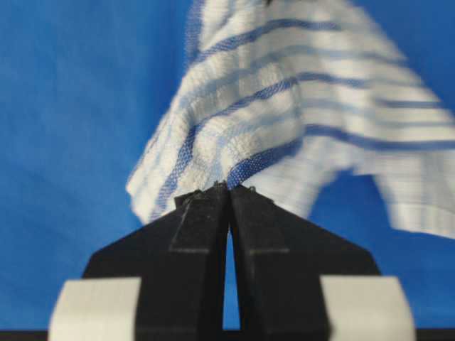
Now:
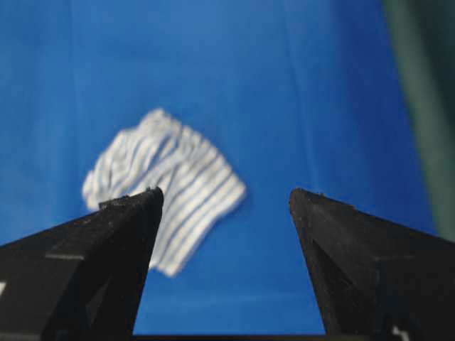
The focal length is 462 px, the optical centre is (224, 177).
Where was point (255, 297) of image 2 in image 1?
out of view
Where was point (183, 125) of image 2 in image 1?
out of view
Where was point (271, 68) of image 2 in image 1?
out of view
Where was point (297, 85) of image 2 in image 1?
out of view
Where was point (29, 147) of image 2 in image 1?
[100, 24]
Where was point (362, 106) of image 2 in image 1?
out of view
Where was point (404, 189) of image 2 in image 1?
out of view
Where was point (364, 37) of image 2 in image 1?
out of view
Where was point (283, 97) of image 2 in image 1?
out of view
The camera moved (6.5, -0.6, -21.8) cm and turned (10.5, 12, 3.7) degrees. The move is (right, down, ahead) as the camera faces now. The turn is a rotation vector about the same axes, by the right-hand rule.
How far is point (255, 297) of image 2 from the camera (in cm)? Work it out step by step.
Match in image 1: out of view, so can't triangulate
Depth by eye ≈ 51.5 cm
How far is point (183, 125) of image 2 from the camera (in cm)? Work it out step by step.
Match in image 1: out of view, so can't triangulate
Depth by eye ≈ 56.2 cm
